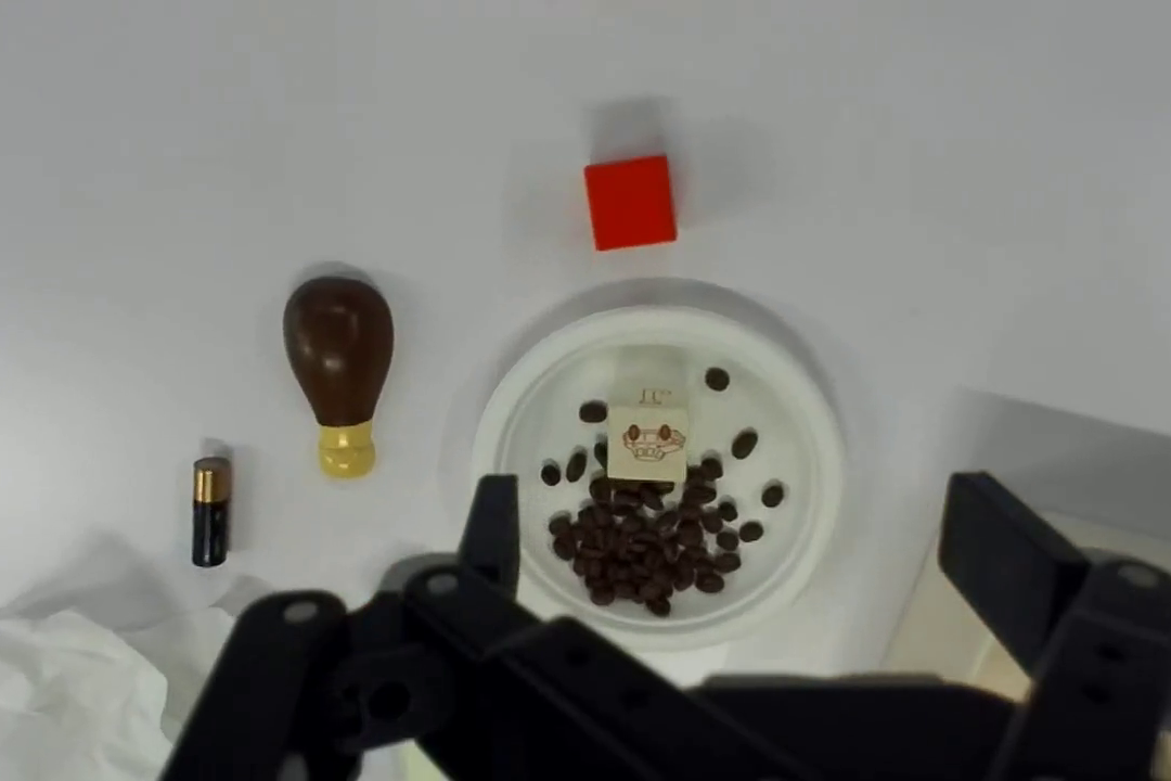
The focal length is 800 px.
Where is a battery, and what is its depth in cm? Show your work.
Position in the image: (211, 511)
Edge pixels: (210, 566), (212, 446)
Size in pixels = √((212 − 210)² + (566 − 446)²) = 120 px
Actual size ≈ 5.3 cm
Depth = focal length × actual size ÷ size in pixels = 800 × 5.3 ÷ 120 = 35.3 cm
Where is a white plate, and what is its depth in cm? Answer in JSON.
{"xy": [821, 465], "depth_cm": 31.4}
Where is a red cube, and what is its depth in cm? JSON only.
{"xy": [632, 203], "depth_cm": 27.1}
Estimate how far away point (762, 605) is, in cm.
32.8
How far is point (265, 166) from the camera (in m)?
0.311
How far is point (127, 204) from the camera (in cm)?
32.1
